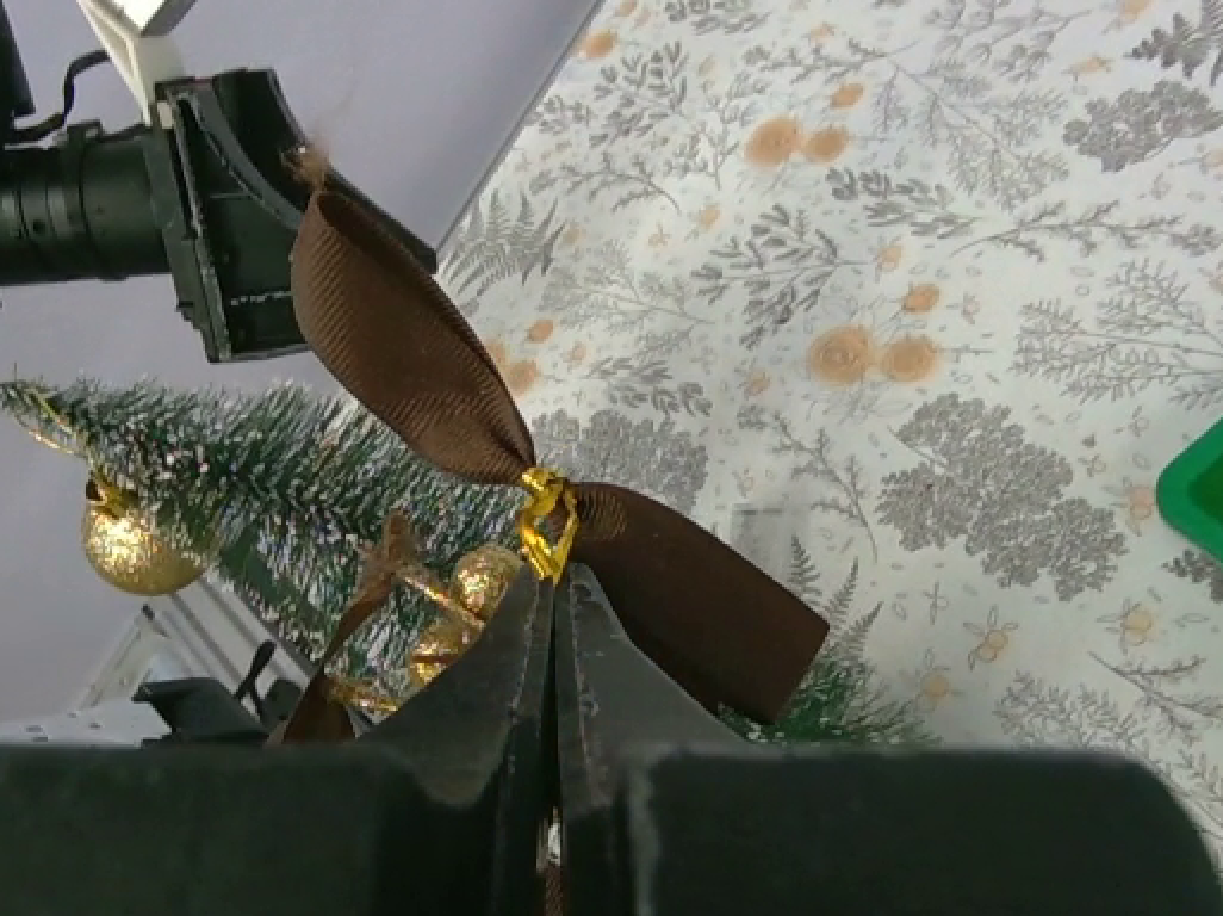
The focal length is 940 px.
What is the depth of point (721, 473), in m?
0.570
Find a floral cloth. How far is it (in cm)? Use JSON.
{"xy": [899, 220], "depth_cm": 56.5}
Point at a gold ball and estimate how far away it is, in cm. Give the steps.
Pixel: (132, 559)
Opposite edges: (87, 515), (173, 590)
Apparent size = √((173 - 87)² + (590 - 515)²) = 114 px
Physical size ≈ 3.1 cm
Distance from the camera = focal length · physical size / apparent size = 940 · 3.1 / 114 = 25.6 cm
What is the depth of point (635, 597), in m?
0.145
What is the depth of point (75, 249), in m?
0.365
